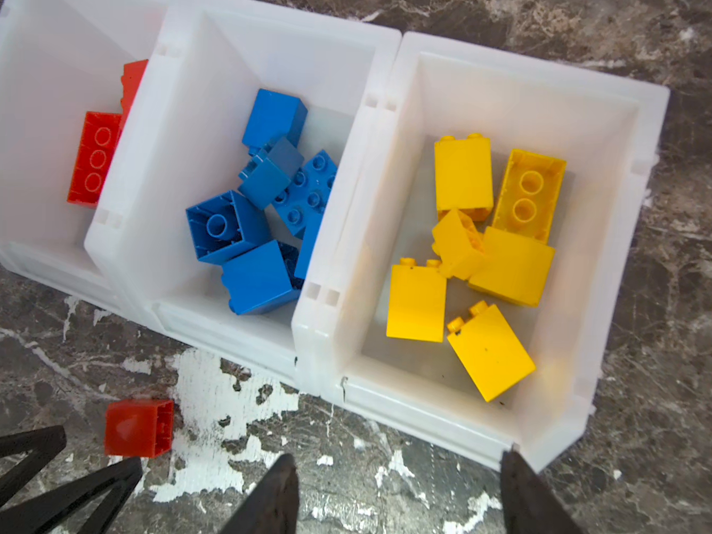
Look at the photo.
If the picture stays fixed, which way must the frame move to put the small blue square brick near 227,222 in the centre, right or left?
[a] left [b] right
a
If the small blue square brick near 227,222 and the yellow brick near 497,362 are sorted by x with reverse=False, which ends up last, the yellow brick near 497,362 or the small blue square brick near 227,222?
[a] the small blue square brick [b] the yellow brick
b
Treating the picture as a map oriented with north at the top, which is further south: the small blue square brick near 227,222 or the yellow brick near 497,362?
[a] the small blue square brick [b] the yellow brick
b
